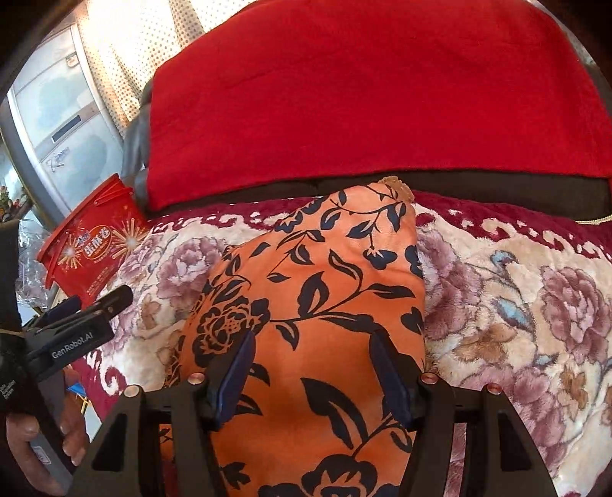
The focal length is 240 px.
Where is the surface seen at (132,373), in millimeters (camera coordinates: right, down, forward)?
(-238, 140, 225)

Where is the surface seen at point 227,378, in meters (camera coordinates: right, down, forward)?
(-0.030, 0.040, 0.076)

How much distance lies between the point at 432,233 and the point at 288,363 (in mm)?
209

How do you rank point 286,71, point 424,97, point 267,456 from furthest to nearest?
point 286,71
point 424,97
point 267,456

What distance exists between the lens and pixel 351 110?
32.1 cm

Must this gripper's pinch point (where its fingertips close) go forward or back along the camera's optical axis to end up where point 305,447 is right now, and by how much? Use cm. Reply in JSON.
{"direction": "back", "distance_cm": 3.4}

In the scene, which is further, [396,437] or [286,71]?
[286,71]

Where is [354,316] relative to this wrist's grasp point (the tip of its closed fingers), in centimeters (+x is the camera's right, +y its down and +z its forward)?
(2.6, -0.8, 0.9)

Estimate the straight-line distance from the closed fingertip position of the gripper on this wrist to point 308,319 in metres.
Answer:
0.015

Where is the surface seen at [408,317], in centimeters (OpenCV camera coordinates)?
(6.2, 3.1, 13.8)

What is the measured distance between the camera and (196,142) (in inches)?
17.89

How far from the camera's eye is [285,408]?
112 millimetres

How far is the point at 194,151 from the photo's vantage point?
462 millimetres

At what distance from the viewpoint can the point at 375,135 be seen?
0.320 metres

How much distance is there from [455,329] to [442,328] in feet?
0.038

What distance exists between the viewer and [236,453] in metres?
0.100

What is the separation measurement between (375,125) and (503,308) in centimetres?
31.5

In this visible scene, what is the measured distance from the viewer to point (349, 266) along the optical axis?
0.569 ft

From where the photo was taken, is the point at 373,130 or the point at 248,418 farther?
the point at 373,130

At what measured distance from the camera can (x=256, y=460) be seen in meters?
0.094

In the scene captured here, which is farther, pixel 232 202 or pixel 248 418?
pixel 232 202

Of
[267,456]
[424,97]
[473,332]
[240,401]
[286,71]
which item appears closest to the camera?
[267,456]

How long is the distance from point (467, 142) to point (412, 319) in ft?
1.005

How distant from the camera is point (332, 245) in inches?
7.49

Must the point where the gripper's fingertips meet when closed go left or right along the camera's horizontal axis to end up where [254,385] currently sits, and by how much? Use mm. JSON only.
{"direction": "left", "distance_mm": 34}

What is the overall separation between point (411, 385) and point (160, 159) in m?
0.729

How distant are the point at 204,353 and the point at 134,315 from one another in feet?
0.712
